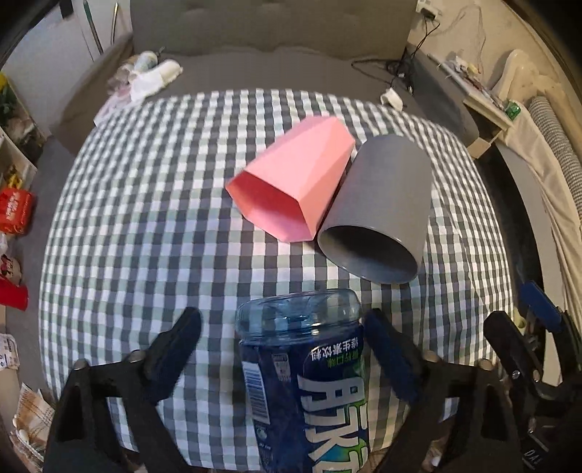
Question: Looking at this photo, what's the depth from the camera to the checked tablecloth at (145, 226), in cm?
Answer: 16.5 centimeters

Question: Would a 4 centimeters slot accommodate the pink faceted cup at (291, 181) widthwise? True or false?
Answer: false

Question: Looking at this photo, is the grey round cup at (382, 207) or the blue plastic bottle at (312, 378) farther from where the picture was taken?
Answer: the grey round cup

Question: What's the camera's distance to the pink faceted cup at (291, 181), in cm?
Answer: 12.0 centimeters

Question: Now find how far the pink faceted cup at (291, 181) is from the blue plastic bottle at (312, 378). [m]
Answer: 0.100 meters

